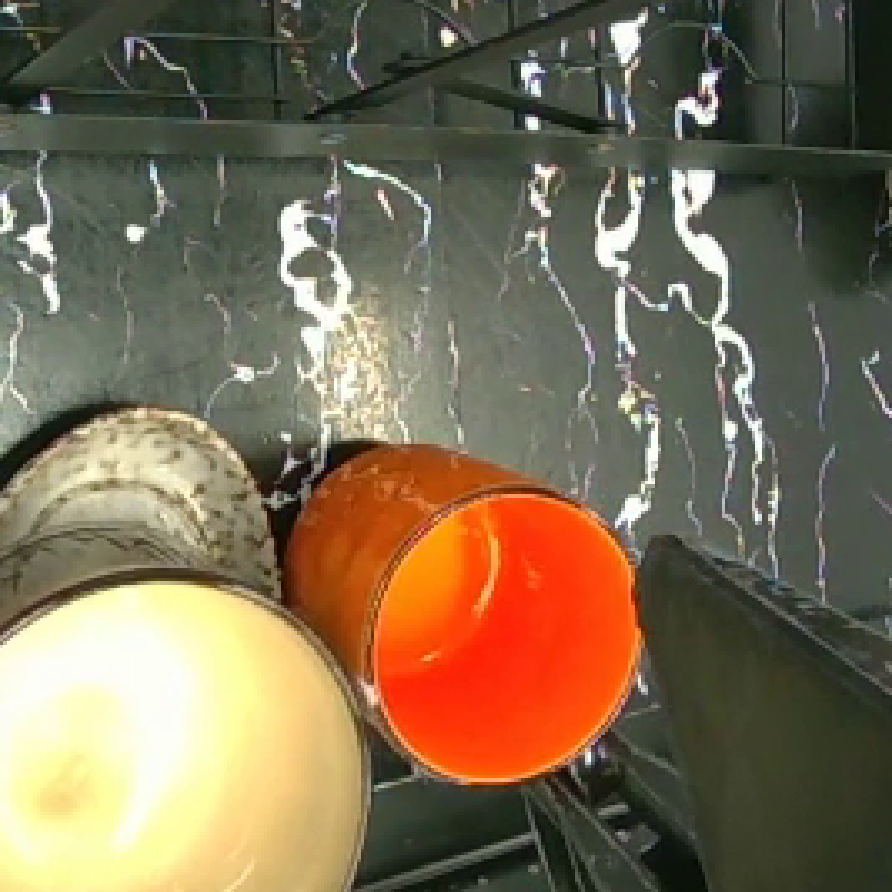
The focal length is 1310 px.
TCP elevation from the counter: 0.253 metres
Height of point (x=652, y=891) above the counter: 0.098 metres
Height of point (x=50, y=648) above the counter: 0.031 metres
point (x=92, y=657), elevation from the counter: 0.029 metres
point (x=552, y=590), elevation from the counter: 0.053 metres
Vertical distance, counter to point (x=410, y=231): 0.000 metres
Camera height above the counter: 0.389 metres
